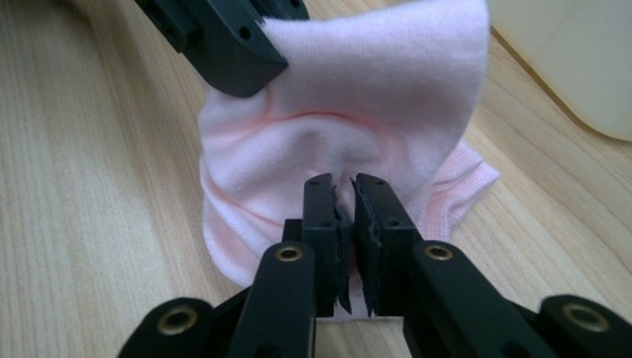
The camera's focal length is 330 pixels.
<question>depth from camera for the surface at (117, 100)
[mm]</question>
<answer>136mm</answer>
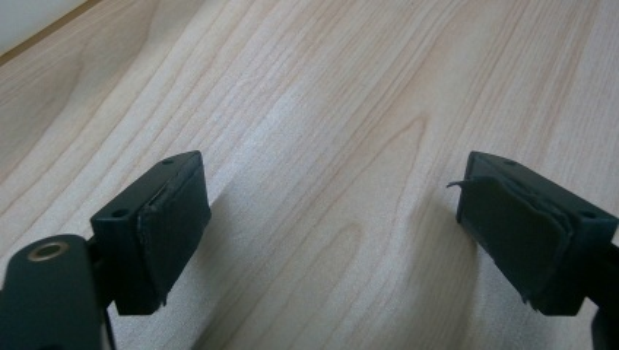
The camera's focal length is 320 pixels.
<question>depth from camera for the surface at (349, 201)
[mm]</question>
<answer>103mm</answer>
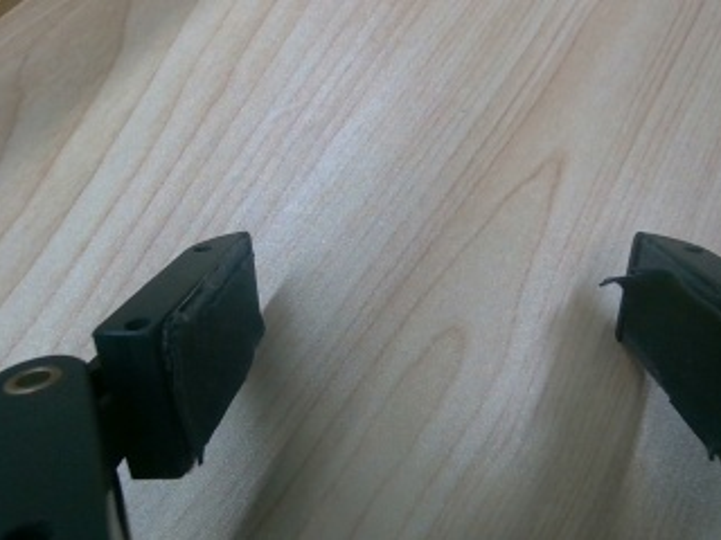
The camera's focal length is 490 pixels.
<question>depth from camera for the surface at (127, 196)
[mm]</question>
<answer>119mm</answer>
